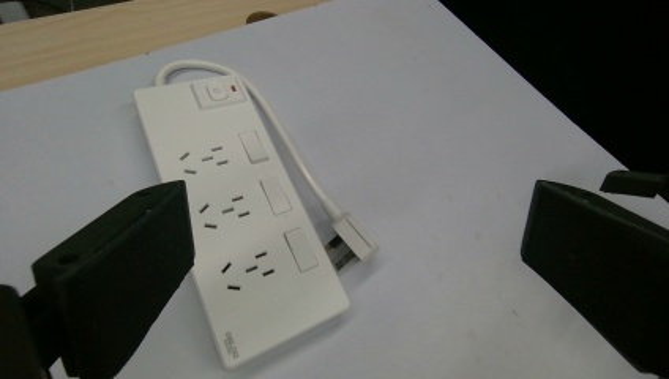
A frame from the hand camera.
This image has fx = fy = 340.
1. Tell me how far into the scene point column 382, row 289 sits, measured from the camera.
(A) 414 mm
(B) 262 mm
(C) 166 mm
B
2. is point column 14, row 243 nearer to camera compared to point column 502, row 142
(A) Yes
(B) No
A
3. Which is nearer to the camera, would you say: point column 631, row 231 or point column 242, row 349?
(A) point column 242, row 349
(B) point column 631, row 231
B
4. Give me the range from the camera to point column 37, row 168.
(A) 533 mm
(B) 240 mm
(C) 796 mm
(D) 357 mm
B
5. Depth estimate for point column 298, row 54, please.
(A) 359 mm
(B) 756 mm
A
